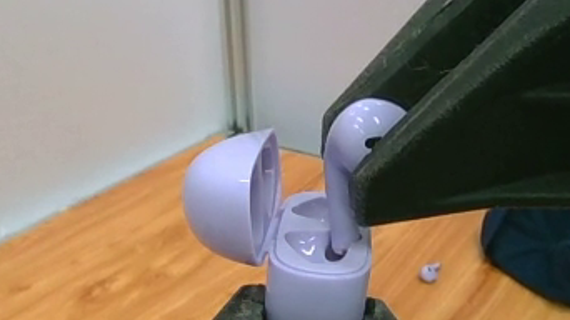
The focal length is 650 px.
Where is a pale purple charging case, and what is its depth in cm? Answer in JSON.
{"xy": [232, 194], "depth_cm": 12.1}
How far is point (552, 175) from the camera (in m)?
0.131
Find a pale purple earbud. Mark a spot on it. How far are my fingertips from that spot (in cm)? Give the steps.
Where the fingertips would meet: at (312, 307), depth ≈ 14.9 cm
Pale purple earbud: at (365, 119), depth ≈ 12.2 cm
Ahead = object depth − fingertip depth = 12.2 − 14.9 = -2.7 cm
Right of the fingertips ≈ 1.0 cm
Down from the fingertips ≈ -3.8 cm
Distance = √(ahead² + right² + down²) = √((-2.7)² + 1.0² + (-3.8)²) = 4.8 cm
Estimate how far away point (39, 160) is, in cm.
72.7
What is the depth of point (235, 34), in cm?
94.0
